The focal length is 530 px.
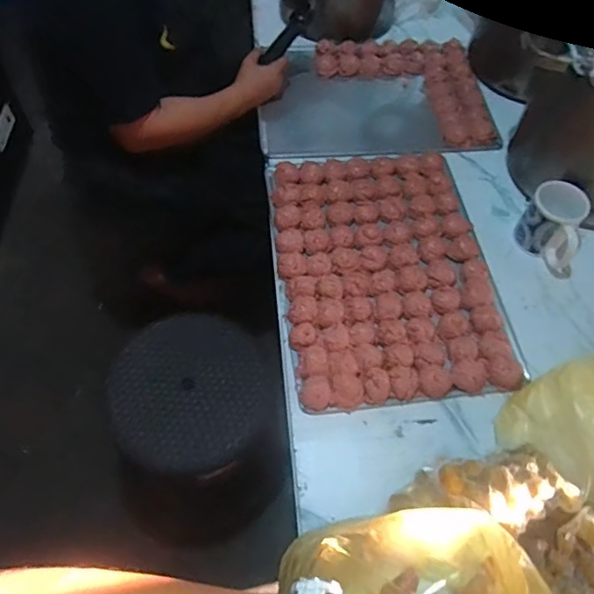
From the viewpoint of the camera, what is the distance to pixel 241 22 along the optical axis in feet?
4.561

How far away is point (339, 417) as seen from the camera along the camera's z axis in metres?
0.711

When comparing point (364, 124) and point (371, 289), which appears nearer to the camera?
point (371, 289)

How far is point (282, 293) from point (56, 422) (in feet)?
2.968

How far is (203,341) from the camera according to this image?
3.319 ft

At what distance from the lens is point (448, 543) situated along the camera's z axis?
17.38 inches

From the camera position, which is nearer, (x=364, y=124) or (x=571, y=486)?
(x=571, y=486)

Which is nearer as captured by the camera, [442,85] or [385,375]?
[385,375]

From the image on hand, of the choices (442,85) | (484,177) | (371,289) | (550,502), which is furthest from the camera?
(442,85)

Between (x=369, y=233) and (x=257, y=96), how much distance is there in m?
0.357

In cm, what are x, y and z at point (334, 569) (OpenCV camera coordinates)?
(3.1, 22.4, 43.4)

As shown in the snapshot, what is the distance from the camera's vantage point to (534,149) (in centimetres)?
90.1

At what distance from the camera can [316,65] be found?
1054 millimetres

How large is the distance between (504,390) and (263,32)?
0.901 metres

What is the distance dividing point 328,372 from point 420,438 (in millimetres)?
149

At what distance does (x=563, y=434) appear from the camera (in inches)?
23.98

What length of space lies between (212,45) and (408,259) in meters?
0.923

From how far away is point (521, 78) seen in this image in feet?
3.305

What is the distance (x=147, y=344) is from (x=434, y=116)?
0.703 m

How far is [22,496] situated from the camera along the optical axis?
4.333ft

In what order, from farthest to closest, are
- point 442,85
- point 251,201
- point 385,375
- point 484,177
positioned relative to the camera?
point 251,201 → point 442,85 → point 484,177 → point 385,375

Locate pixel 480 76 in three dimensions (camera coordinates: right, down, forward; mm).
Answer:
(371, -446, 1067)

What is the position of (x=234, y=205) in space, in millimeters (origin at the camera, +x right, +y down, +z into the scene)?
(-163, -238, 1369)
